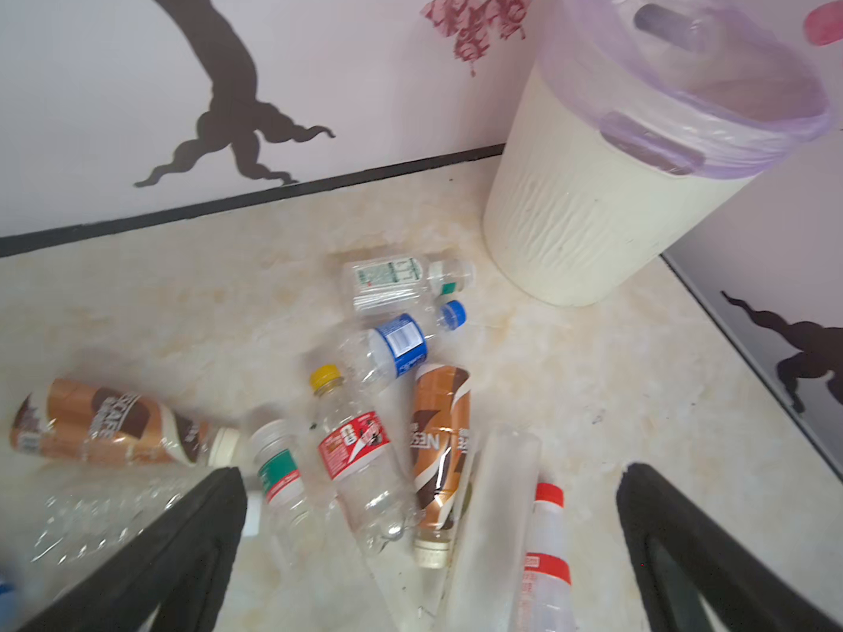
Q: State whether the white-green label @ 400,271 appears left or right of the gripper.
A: Left!
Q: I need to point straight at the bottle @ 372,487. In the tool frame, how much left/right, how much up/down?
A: The in-plane displacement from the gripper axis to the bottle @ 372,487 amounts to 1.8 inches to the left and 8.9 inches down.
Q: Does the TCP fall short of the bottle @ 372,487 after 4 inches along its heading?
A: Yes.
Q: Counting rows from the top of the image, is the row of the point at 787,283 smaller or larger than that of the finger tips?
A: The row number is smaller for the point at 787,283.
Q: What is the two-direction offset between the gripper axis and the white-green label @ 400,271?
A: To center the white-green label @ 400,271 on the tool axis, the gripper moves 1.1 inches to the left and 4.8 inches down.
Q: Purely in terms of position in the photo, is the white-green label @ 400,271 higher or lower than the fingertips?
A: In the photo, the white-green label @ 400,271 appears higher than the fingertips.
